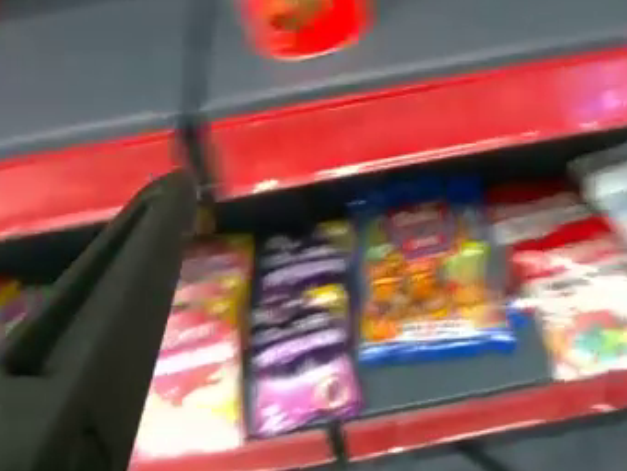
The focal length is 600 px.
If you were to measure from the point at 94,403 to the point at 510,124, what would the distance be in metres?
0.305

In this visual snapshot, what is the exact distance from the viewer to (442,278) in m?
0.652

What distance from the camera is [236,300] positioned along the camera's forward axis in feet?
2.258

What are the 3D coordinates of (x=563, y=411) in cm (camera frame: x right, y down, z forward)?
(26.2, 18.4, 60.3)

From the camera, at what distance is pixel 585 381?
23.13 inches

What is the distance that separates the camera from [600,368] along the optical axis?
0.587 meters

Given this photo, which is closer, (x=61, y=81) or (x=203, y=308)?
(x=61, y=81)

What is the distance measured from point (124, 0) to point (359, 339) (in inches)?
15.43

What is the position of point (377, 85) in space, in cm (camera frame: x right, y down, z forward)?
(3.7, -8.4, 33.2)

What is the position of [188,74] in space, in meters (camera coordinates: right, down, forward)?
(-0.073, -0.096, 0.366)

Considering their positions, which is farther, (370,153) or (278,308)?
(278,308)

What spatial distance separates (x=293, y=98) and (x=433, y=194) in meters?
0.411

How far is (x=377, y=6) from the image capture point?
36.9 centimetres

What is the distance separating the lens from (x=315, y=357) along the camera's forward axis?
0.640 metres

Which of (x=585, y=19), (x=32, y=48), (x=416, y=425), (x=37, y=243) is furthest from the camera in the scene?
(x=37, y=243)

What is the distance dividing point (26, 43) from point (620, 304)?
58.7 centimetres

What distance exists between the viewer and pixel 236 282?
70.6cm

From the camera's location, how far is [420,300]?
643mm

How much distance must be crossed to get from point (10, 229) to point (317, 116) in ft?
0.666

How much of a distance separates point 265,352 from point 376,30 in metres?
0.404

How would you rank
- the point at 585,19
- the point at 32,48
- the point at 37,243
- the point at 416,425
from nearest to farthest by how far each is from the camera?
the point at 585,19
the point at 32,48
the point at 416,425
the point at 37,243

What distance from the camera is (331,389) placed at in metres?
0.616

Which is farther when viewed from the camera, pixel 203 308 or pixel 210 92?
pixel 203 308
